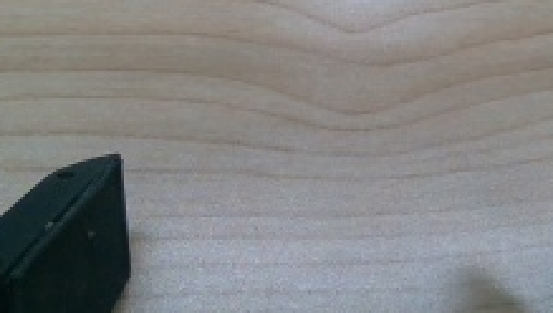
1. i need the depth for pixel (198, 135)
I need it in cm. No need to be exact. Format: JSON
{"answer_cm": 12}
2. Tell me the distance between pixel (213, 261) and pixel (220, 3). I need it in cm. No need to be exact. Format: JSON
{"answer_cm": 7}
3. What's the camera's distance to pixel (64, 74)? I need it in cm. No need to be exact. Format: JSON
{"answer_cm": 12}
